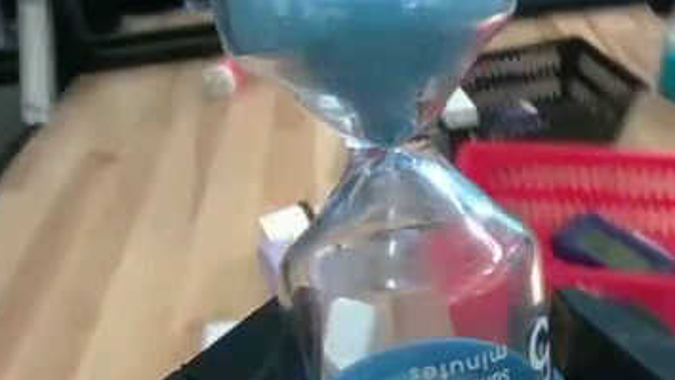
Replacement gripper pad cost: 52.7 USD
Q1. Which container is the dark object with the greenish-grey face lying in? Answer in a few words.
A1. the red basket

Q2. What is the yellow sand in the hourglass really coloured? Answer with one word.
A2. Blue

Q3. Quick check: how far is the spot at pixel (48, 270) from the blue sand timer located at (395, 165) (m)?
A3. 0.416 meters

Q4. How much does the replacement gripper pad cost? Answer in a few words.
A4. 52.7 USD

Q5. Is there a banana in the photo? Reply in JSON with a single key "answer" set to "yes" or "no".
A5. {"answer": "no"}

